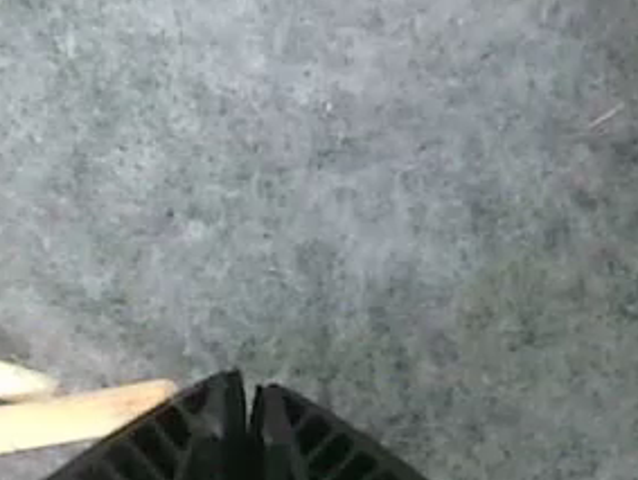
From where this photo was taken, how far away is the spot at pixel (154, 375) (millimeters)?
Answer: 136
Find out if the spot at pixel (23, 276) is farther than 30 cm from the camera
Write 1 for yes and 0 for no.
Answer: 0
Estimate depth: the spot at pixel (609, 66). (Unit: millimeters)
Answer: 138
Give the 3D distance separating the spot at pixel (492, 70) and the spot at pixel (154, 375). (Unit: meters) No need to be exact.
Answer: 0.06
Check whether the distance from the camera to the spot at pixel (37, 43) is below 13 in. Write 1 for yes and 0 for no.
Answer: 1
